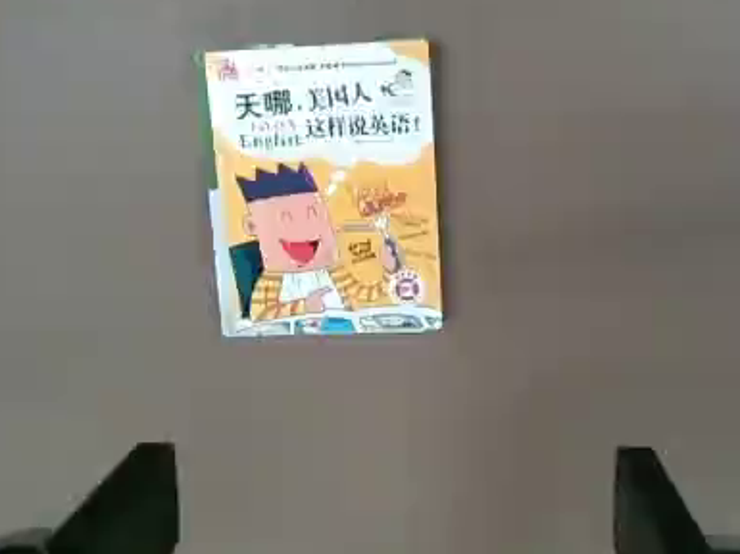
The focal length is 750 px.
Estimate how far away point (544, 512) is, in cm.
68.9
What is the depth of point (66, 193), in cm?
62.7
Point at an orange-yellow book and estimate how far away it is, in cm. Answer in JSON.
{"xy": [327, 185], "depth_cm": 59.9}
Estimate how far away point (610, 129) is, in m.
0.62
